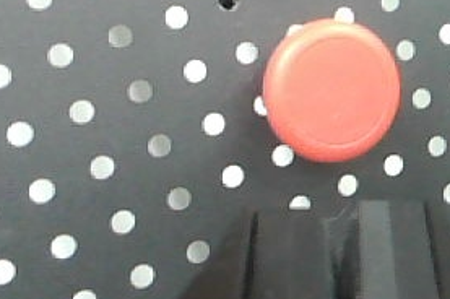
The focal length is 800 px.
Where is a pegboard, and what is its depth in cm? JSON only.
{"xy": [31, 23], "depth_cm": 21.5}
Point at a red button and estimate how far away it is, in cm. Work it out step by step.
Position in the image: (330, 91)
Edges: (331, 18), (331, 161)
Span in the image = 161 - 18 = 143 px
Real span ~ 4.0 cm
Depth = focal length * real span / span in the image = 800 * 4.0 / 143 = 22.4 cm
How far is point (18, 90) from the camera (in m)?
0.214
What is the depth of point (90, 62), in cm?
22.0
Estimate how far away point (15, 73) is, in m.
0.214
